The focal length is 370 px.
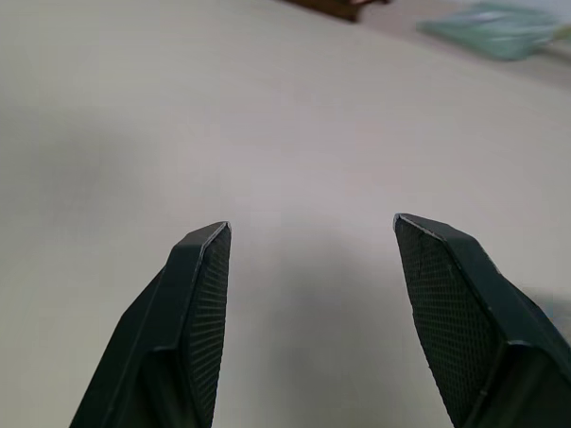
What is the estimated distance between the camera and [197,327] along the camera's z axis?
67 mm

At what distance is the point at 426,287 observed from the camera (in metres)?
0.082

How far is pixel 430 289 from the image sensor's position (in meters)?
0.080

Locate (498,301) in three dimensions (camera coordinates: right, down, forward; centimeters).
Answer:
(3.6, 1.5, 6.3)

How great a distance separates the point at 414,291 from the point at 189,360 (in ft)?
0.179

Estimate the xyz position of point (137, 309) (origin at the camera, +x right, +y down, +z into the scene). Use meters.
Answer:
(-0.026, 0.017, 0.065)

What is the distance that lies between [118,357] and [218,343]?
0.96 inches

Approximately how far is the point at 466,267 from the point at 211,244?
0.050 m

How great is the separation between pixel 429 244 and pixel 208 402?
56mm

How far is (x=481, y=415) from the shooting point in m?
0.064

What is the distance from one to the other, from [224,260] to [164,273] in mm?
21

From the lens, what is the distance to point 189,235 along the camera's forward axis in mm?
83

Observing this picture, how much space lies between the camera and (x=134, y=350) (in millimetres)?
58

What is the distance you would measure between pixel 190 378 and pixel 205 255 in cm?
2.3

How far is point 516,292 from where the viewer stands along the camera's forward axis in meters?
0.066

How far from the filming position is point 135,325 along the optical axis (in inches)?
2.46

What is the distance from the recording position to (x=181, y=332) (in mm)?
60

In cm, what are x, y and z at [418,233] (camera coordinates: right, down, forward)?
(3.1, 0.5, 8.8)
